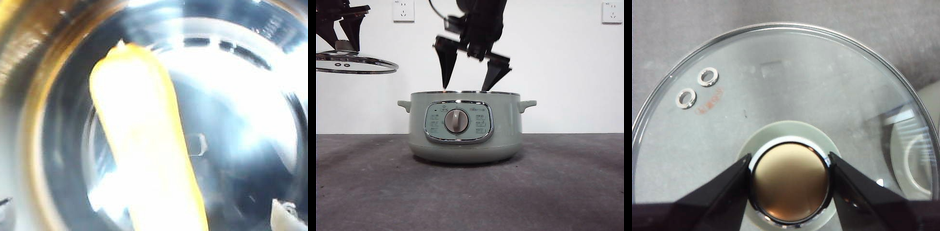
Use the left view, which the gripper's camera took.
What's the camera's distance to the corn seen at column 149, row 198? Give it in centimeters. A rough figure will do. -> 18 centimeters
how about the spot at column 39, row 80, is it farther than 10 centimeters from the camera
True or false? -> true
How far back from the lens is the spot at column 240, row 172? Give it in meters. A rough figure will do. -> 0.23 meters
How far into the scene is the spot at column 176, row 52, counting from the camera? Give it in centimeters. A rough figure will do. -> 25 centimeters
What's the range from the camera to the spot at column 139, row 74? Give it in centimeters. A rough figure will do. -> 18 centimeters
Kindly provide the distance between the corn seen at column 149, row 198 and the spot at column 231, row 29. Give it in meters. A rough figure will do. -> 0.12 meters
